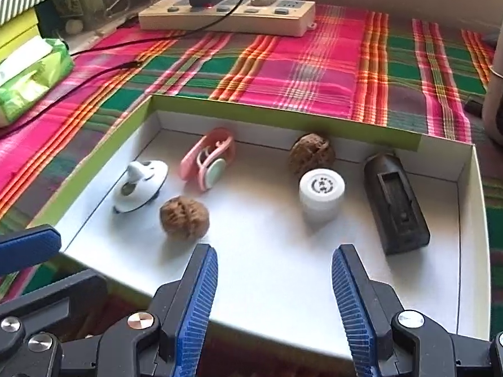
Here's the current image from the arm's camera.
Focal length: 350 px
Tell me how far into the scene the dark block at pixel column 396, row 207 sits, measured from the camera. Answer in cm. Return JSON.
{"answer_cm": 18}
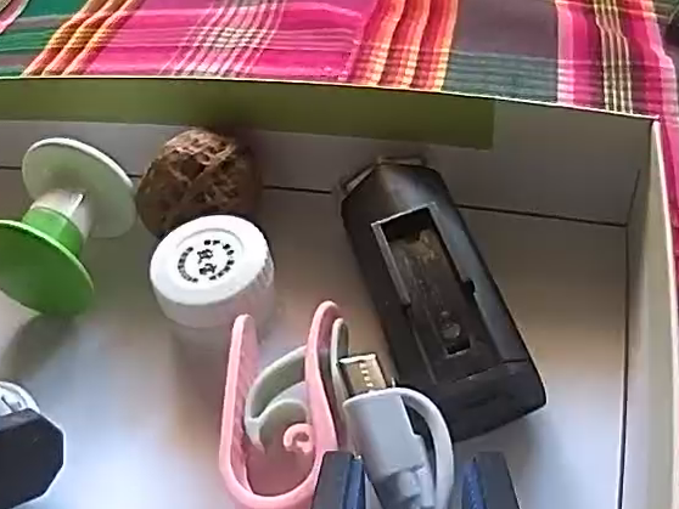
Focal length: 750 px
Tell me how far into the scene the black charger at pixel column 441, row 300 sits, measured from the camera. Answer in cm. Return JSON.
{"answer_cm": 15}
